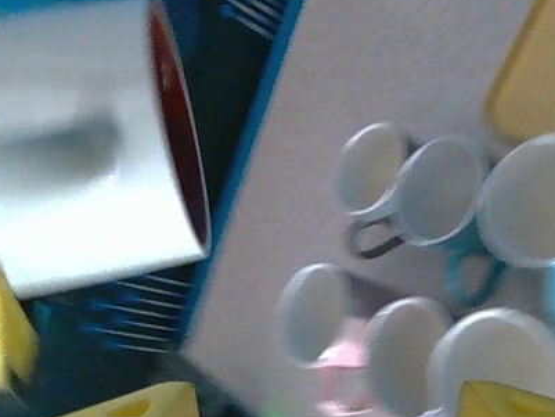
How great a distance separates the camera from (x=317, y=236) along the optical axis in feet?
2.115

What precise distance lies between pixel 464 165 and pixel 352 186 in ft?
0.370

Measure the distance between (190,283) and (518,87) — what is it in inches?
22.89

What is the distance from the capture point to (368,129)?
470 millimetres

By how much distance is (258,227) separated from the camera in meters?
0.756

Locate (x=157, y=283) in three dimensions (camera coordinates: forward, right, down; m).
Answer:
(0.845, -0.183, 0.114)

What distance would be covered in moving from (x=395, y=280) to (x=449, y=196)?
0.429ft

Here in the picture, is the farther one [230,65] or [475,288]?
[230,65]

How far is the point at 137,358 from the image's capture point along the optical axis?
0.843m

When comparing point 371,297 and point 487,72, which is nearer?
point 371,297

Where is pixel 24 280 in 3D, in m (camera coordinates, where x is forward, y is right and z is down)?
(0.160, -0.072, 0.021)

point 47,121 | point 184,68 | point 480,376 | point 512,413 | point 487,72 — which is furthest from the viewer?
point 184,68

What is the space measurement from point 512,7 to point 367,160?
0.211 m

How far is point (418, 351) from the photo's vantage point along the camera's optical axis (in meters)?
0.418

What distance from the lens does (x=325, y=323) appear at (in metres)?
0.465

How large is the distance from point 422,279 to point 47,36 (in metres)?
0.422

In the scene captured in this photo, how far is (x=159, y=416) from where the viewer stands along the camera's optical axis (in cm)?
7.8

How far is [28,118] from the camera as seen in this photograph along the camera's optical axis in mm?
139

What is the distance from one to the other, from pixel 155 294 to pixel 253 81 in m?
0.373

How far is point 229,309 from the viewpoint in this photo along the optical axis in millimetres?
755

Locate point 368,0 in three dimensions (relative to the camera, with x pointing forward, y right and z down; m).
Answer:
(0.706, 0.121, -0.274)

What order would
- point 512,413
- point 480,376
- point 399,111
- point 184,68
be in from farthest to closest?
point 184,68, point 399,111, point 480,376, point 512,413

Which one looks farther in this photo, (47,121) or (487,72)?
(487,72)
